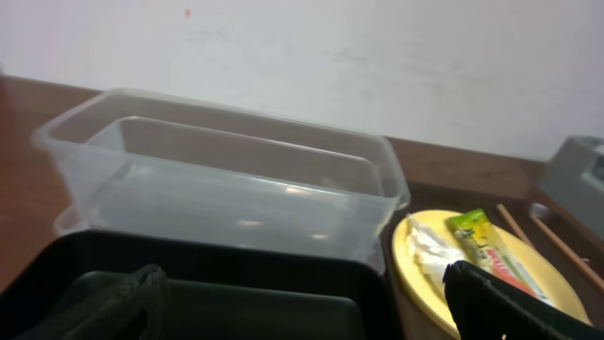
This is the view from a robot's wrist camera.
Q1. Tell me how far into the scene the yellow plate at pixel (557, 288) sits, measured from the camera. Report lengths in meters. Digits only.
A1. 0.31

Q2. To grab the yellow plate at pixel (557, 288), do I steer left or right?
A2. right

